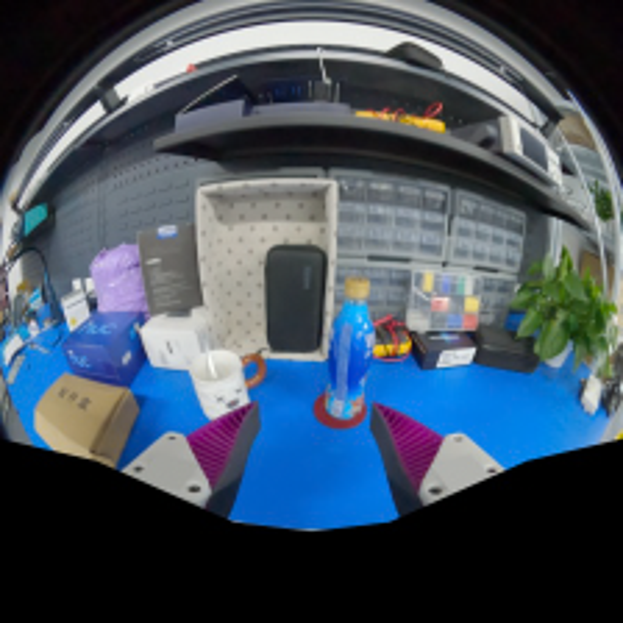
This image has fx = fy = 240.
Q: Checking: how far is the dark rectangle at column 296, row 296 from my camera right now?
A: approximately 57.4 cm
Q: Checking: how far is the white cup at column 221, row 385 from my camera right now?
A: approximately 38.9 cm
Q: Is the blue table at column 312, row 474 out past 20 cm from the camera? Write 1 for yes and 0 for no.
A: 1
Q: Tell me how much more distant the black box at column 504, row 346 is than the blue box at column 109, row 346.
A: approximately 11.8 cm
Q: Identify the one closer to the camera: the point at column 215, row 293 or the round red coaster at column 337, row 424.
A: the round red coaster at column 337, row 424
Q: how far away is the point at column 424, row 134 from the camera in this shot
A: approximately 36.5 cm
